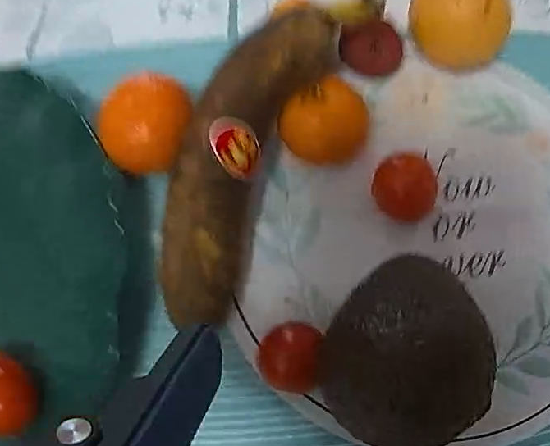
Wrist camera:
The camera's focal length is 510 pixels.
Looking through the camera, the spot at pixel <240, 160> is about 0.197 m away.
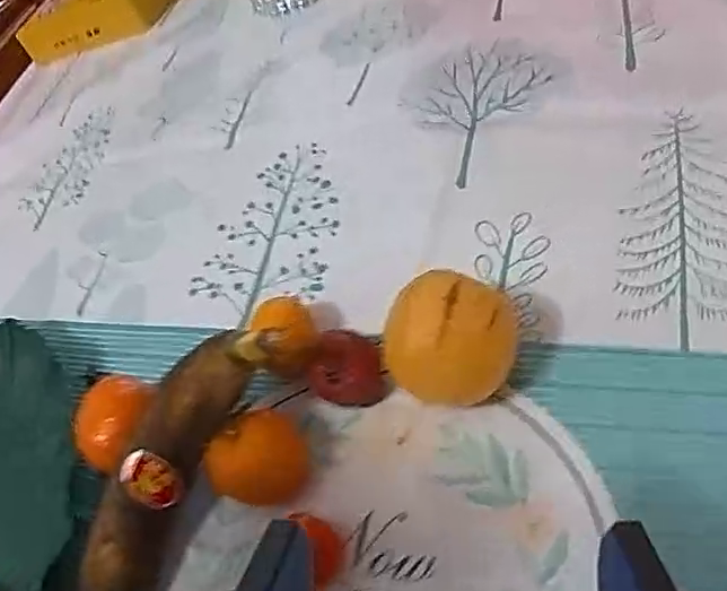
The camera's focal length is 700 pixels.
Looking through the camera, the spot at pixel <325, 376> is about 0.280 m away.
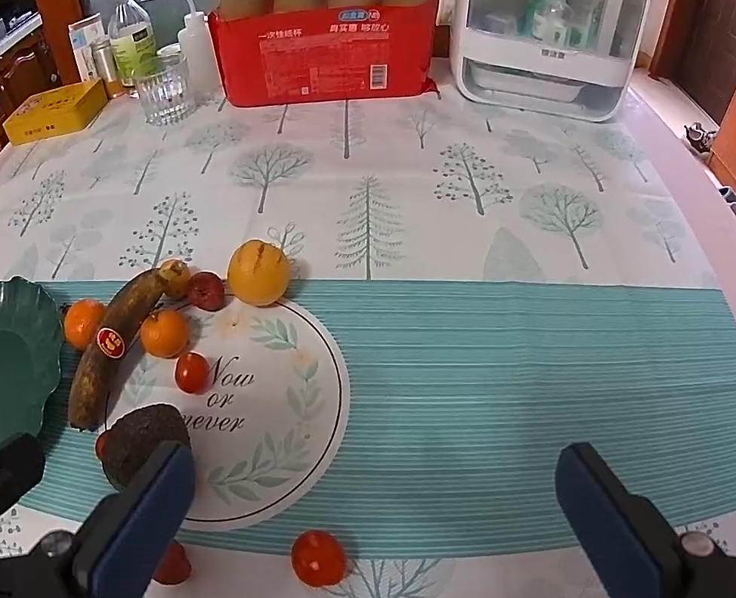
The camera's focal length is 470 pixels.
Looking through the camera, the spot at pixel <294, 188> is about 0.482 m away.
